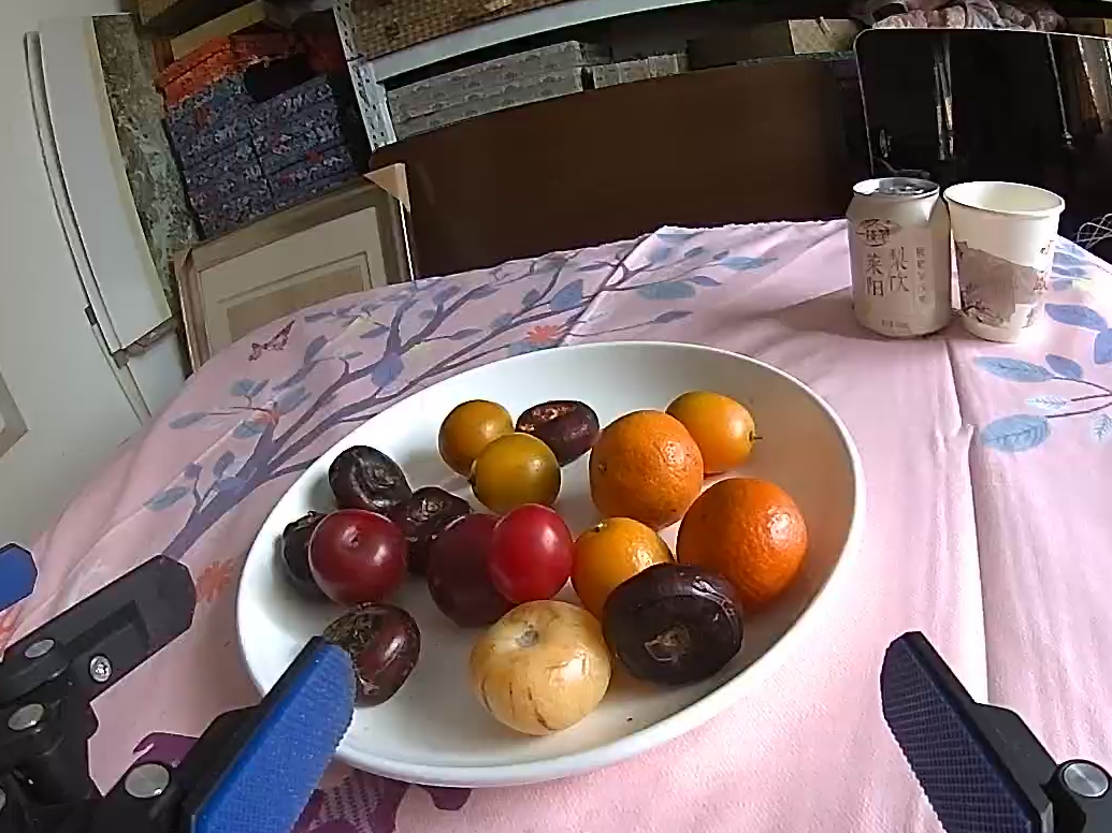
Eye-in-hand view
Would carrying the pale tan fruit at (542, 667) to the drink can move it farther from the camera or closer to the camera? farther
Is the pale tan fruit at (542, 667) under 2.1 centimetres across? No.
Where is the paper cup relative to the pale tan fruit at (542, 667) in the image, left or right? right
